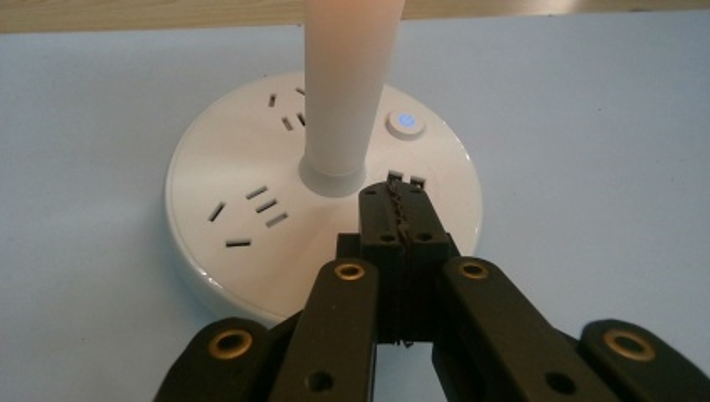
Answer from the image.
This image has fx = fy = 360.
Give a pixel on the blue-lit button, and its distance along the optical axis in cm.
<406, 123>, 14.7 centimeters
